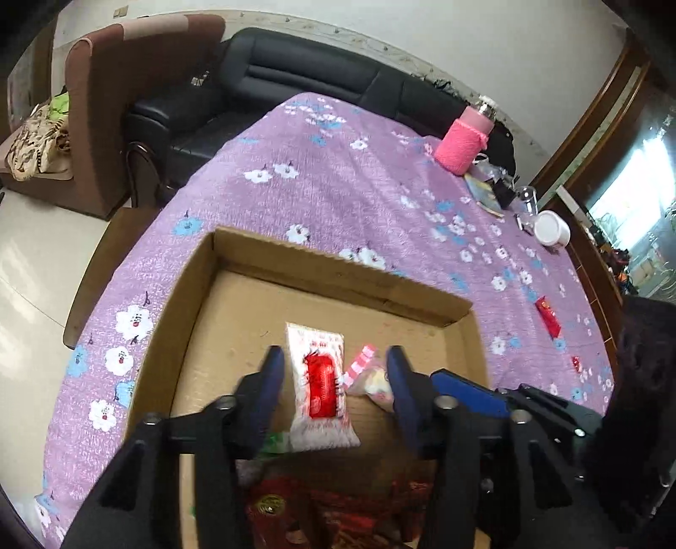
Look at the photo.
What's the depth of the surface at (485,423) in this frame? Reply in plain English.
Answer:
It's roughly 6.8 cm from the lens.
distance camera the woven floral cloth near (363,186)
Reply in plain English.
Answer:
It's about 29.0 cm away.
Give me the range from the camera to the red packets near (338,507). Reply in plain English.
Answer:
Roughly 10.5 cm from the viewpoint.
I'd like to know the distance between the woven floral cloth near (363,186) and the red packets near (338,507). Reply in plain English.
Answer:
Around 30.5 cm.
In this picture, how far from the camera is the surface at (315,243)? Reply in plain English.
Answer:
Roughly 21.7 cm from the viewpoint.
what is distance of the surface at (445,363) to the camera
Reply in plain English.
Answer:
About 19.9 cm.
The surface at (464,329): less than 13 cm from camera? True or false?
Answer:
False.
